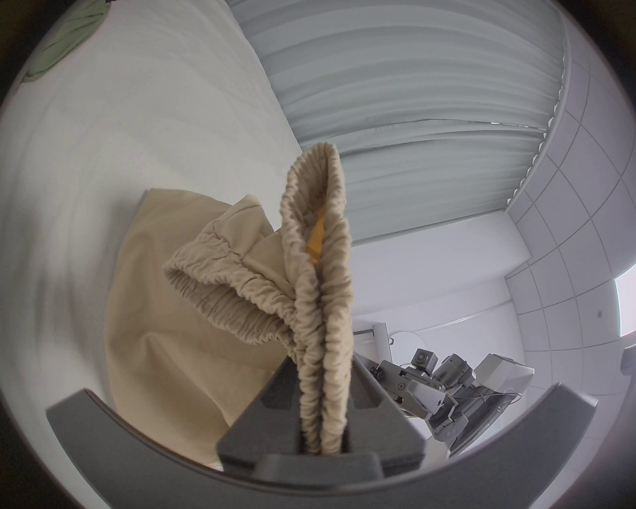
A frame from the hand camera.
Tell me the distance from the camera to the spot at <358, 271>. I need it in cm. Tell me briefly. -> About 215.2 cm.
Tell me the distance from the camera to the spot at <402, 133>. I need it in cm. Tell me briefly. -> About 95.2 cm.
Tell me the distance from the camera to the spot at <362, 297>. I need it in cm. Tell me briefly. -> About 215.9 cm.
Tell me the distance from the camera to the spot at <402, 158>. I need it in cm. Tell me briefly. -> About 114.7 cm.
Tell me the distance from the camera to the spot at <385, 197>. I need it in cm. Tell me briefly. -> About 150.8 cm.
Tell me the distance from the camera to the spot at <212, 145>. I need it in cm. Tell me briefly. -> About 24.9 cm.
